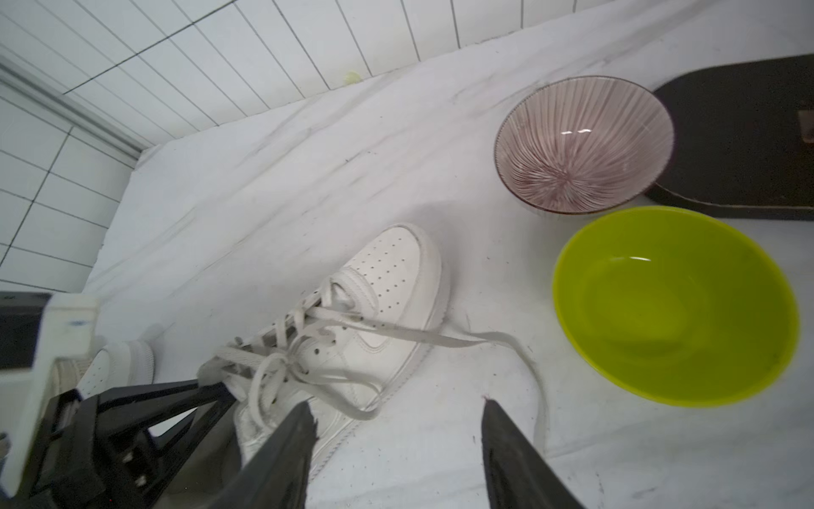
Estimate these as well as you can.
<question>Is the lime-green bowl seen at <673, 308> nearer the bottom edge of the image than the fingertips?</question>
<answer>No.</answer>
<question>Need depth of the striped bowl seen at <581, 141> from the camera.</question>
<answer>The camera is 25.1 cm from the striped bowl seen at <581, 141>.</answer>
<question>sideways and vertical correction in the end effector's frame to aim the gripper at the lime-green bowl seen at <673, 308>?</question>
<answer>In the tool frame, pointing the fingers straight at the lime-green bowl seen at <673, 308> calls for a shift of 19.5 cm right and 3.4 cm down.</answer>
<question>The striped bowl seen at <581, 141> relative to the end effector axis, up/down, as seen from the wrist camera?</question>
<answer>Moving 5.8 cm up aligns it.</answer>
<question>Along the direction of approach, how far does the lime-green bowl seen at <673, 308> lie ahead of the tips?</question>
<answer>It's 10.2 cm.</answer>
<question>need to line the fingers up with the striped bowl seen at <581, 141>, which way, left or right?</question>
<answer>Going by the photo, right.</answer>
